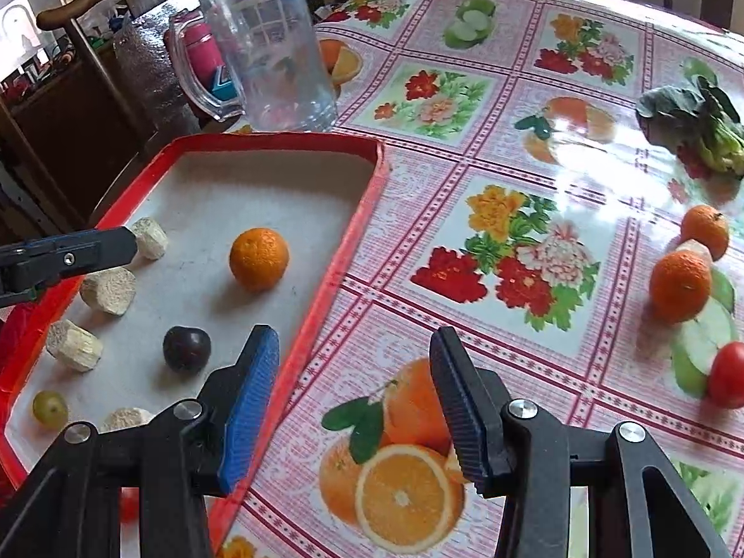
If the robot picked up the yellow-green grape, which horizontal direction would it need to carry it to reach the red-rimmed white tray seen at (x=315, y=189)? Answer in JSON.
Answer: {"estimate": "right"}
From the camera's view, to reach the yellow-green grape, which way must the tangerine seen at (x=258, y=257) travel horizontally? Answer in JSON.
Answer: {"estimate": "left"}
Is a gripper opening of 4.7 centimeters too small to fit around the tangerine? Answer in JSON.
Answer: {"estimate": false}
Picture-wise, is the red-rimmed white tray seen at (x=315, y=189) up or down from the yellow-green grape? Answer in JSON.
Answer: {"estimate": "up"}
in the picture, is the tangerine down or up relative to the yellow-green grape? Answer in JSON.
Answer: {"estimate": "up"}
